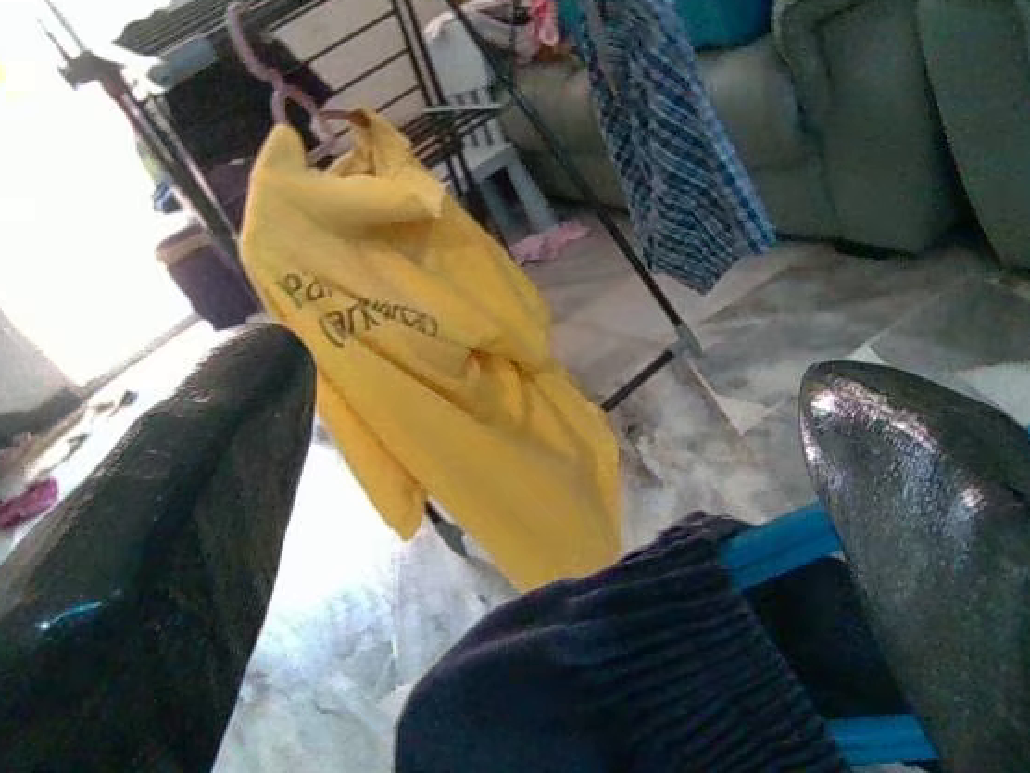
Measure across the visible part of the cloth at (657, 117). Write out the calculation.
Real size ≈ 12.1 cm
Edge pixels: (606, 141), (706, 95)
Size in the image = sqrt((706 - 606)^2 + (141 - 95)^2) = 110 px
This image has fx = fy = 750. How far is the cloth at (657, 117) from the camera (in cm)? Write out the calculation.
Distance = focal length * real size / size in the image = 750 * 12.1 / 110 = 82.5 cm
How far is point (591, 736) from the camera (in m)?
0.172
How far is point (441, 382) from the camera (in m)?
0.681
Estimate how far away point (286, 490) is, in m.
0.091
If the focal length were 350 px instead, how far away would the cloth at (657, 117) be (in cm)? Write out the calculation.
Distance = focal length * real size / size in the image = 350 * 12.1 / 110 = 38.5 cm
